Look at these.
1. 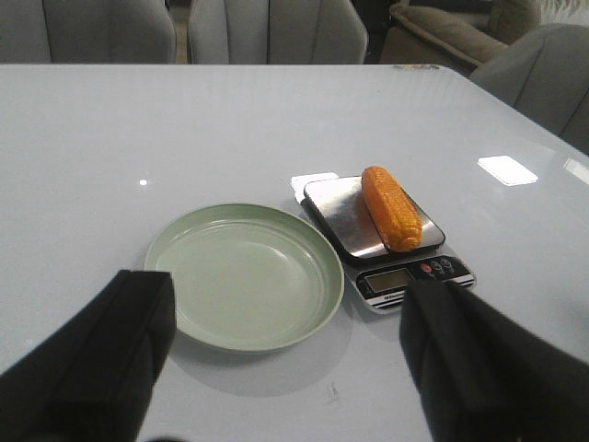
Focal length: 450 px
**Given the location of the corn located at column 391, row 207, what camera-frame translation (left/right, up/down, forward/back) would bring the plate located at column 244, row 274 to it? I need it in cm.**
15.8 to the right / 6.9 up / 2.3 forward

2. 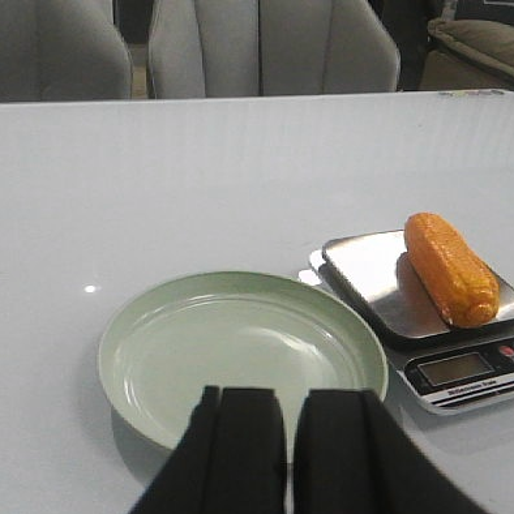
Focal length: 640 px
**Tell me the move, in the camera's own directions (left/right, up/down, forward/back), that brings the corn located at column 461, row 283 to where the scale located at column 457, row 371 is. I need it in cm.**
0.4 to the left / 6.3 down / 0.3 back

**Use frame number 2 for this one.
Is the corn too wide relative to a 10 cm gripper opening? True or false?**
false

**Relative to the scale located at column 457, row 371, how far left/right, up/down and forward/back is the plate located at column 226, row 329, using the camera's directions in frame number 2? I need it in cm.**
16.9 to the left / 2.8 up / 3.1 forward

